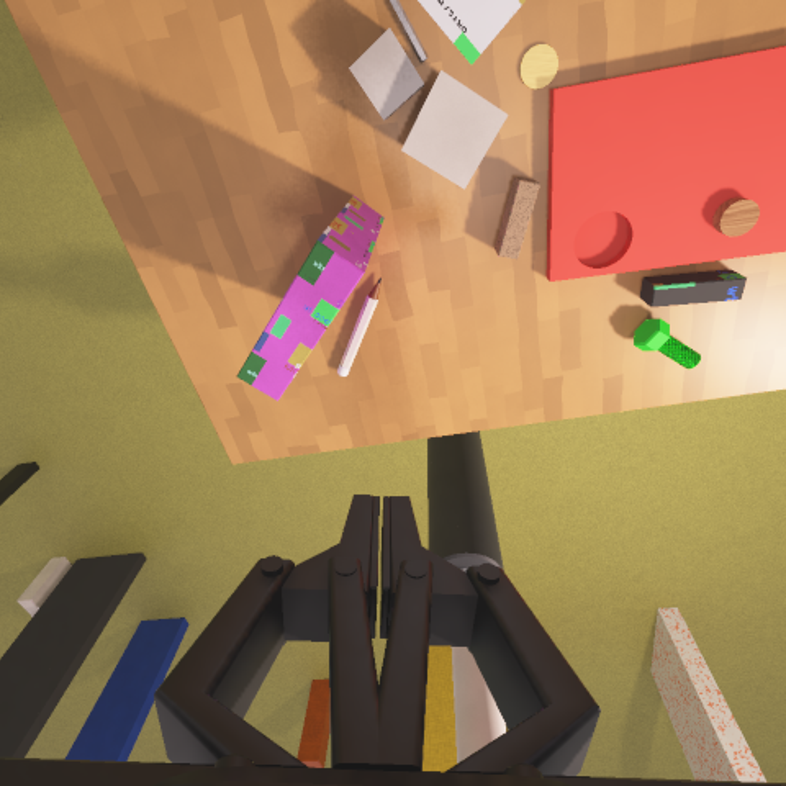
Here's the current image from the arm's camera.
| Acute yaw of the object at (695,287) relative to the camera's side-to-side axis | 6 deg |
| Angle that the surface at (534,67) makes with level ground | 0 deg |
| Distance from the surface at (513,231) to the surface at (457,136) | 83 mm |
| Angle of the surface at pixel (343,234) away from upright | 0 deg |
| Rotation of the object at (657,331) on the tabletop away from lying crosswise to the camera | 30 deg |
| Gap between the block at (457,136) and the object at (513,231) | 34 mm |
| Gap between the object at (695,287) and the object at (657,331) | 14 mm |
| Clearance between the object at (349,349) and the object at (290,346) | 23 mm |
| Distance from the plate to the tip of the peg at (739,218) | 10 mm |
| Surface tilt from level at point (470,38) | 0 deg |
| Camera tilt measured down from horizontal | 59 deg |
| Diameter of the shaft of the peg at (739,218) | 25 mm |
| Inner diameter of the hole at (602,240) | 42 mm |
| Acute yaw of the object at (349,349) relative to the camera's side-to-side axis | 68 deg |
